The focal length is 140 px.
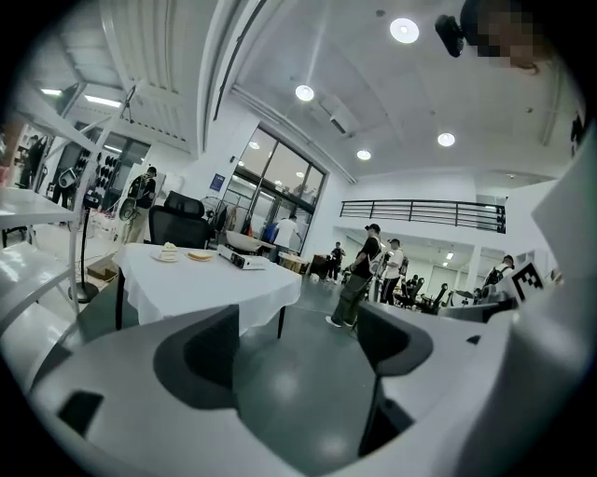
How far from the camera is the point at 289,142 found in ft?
15.213

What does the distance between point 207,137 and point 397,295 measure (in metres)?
6.292

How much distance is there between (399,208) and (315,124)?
13.872 feet

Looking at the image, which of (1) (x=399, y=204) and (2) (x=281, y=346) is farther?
(1) (x=399, y=204)

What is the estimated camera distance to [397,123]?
3105mm

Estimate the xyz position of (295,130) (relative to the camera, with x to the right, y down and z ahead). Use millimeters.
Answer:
(-173, -3727, 4240)

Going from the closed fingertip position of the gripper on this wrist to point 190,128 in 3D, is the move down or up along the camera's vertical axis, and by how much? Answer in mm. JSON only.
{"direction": "up", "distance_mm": 2023}

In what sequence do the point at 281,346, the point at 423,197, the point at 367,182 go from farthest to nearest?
the point at 367,182 → the point at 423,197 → the point at 281,346

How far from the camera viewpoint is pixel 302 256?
564.7 centimetres

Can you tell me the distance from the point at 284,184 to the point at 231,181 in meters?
1.891

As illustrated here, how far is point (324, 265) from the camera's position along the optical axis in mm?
5288

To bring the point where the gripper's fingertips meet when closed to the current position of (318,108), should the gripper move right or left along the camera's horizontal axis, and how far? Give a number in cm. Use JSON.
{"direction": "right", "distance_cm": 56.5}

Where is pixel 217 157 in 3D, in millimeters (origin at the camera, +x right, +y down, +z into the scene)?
(-2286, -2210, 3287)

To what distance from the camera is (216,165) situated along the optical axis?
331.5 cm

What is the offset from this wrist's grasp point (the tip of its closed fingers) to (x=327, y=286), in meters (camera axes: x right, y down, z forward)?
(0.909, 1.585, 4.372)

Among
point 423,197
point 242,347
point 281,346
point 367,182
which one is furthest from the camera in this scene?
point 367,182

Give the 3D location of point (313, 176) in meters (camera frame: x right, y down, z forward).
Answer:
(0.595, -2.650, 5.837)

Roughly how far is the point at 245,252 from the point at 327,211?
17.685 ft

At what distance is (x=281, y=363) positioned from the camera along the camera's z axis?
925mm

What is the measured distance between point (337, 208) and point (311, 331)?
18.367ft

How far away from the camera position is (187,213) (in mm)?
939

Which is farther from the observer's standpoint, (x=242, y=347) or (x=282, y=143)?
(x=282, y=143)

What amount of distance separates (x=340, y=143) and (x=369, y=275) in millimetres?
5208

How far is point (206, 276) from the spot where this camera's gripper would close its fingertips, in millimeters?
640

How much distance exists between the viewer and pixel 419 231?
12.240 ft

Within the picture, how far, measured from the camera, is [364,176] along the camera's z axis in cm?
599.7

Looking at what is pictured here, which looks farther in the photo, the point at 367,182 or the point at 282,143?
the point at 367,182
